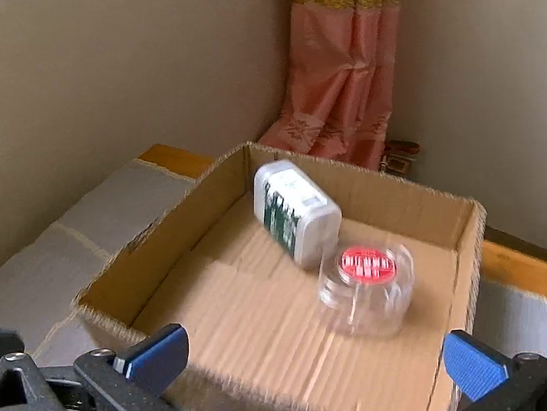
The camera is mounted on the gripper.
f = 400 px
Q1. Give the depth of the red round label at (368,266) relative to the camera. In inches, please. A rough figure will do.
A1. 12 in.

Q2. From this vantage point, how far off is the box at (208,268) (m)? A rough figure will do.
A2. 0.35 m.

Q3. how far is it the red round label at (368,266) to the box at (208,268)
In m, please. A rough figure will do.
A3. 0.14 m.

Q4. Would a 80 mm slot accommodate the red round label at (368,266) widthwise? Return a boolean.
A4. True

